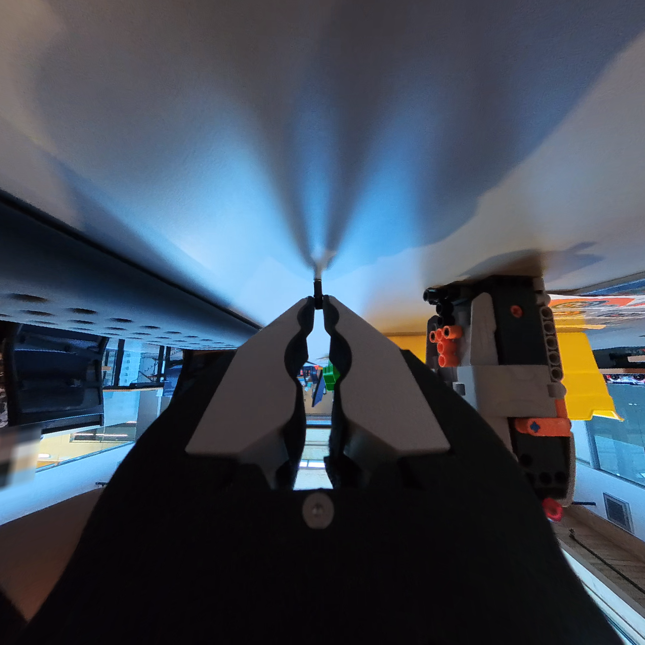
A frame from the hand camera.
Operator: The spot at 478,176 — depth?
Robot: 7.5 cm.
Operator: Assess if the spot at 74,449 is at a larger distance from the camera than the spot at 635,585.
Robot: Yes.
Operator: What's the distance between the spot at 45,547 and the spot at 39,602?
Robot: 6.4 cm.
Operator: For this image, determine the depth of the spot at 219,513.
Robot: 5.0 cm.
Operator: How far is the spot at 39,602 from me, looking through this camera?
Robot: 27.8 cm.
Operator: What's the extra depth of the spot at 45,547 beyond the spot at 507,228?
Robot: 17.1 cm.
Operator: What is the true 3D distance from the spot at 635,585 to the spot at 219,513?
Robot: 613.8 cm.
